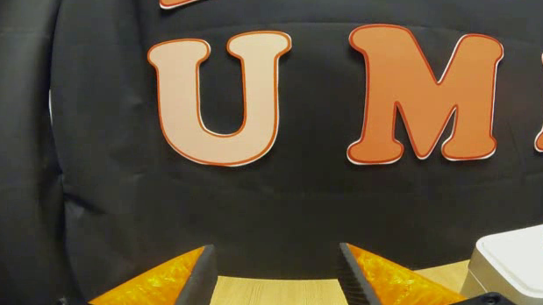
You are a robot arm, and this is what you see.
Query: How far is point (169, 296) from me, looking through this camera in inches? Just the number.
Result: 3.7
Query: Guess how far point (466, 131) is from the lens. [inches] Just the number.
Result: 19.7
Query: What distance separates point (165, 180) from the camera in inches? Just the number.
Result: 23.6
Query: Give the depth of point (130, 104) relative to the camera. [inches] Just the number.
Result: 21.3
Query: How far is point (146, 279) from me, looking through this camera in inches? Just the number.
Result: 4.1
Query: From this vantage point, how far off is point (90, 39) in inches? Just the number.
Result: 17.7
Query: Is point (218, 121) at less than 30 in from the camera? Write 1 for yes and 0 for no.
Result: 1
